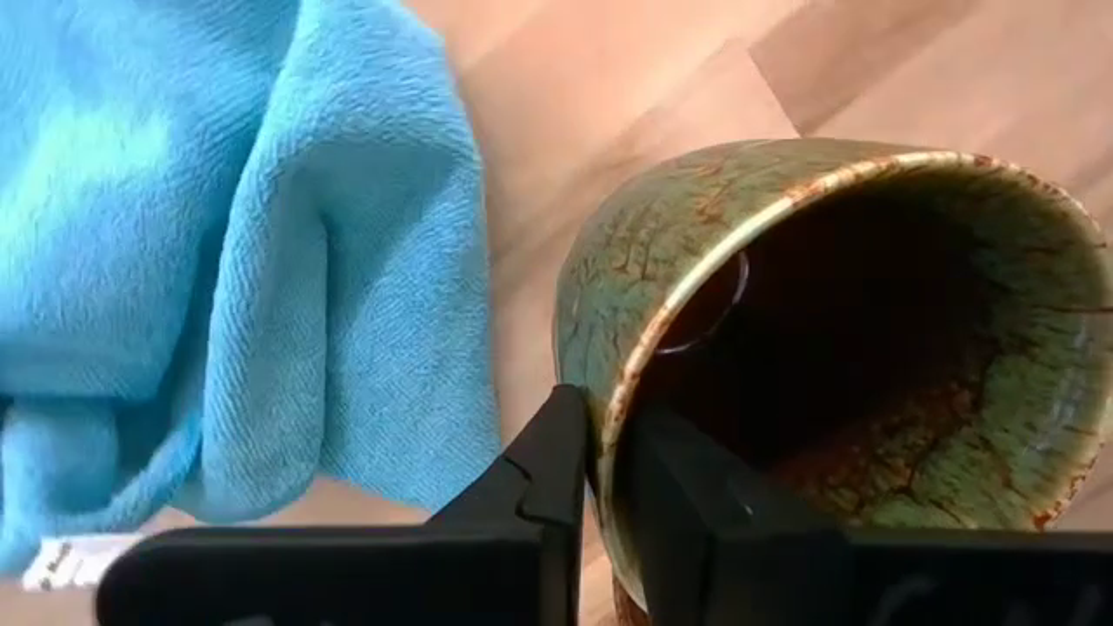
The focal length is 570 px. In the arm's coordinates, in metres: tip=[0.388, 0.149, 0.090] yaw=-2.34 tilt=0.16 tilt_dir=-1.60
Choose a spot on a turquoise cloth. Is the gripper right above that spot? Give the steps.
Turquoise cloth: pixel (207, 244)
Where the gripper would land: (556, 304)
Error right in the image ≈ -0.105 m
Error up in the image ≈ 0.026 m
Image right, in the arm's axes = (cos(yaw), sin(yaw)) = (cos(-2.34), sin(-2.34)) = (-0.696, -0.718)
Image up, in the arm's axes = (-sin(yaw), cos(yaw)) = (0.718, -0.696)
Move = error right * image right + error up * image up = -0.105 * (-0.696, -0.718) + 0.026 * (0.718, -0.696) = (0.092, 0.057) m
Target = tip + move = (0.388, 0.149) + (0.092, 0.057) = (0.480, 0.206) m
Distance to move = sqrt(0.092^2 + 0.057^2) = 0.108 m
Lined up (within 0.02 m)? 0.108 >= 0.02, so no
